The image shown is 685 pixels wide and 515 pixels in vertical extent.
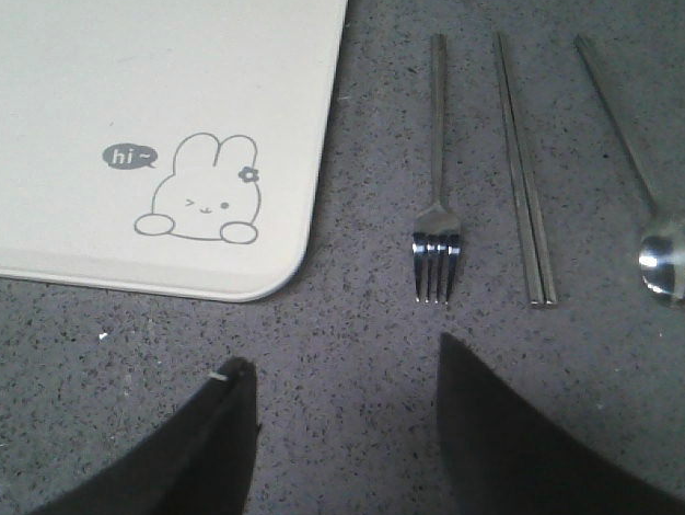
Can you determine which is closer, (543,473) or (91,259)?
(543,473)

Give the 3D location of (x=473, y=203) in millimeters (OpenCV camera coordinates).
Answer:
(72, -30, 298)

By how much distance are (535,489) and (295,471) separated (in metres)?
0.193

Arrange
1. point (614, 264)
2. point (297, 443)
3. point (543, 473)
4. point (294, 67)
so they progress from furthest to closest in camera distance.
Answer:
point (294, 67)
point (614, 264)
point (297, 443)
point (543, 473)

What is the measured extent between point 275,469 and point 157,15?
29.9cm

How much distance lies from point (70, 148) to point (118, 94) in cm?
4.6

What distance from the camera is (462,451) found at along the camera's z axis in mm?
100

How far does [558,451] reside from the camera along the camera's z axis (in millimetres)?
76

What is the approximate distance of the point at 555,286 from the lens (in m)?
0.276

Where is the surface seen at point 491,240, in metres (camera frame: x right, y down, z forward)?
(0.080, -0.009, 0.288)

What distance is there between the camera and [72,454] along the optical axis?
250 mm

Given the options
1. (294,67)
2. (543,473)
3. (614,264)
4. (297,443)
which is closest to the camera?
(543,473)

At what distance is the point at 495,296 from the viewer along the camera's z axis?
0.902 feet

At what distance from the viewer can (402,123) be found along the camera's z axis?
322 mm

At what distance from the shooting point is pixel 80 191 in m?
0.305

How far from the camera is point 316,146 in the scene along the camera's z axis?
0.302m

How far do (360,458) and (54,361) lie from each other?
156 millimetres

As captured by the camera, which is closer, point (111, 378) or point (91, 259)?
point (111, 378)

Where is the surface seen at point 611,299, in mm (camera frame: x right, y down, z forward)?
(134, 21, 273)

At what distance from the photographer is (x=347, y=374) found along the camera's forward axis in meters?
0.261

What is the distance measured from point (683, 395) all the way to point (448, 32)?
0.250 metres

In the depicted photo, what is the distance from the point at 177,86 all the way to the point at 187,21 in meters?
0.056

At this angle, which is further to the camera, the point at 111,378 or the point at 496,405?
the point at 111,378
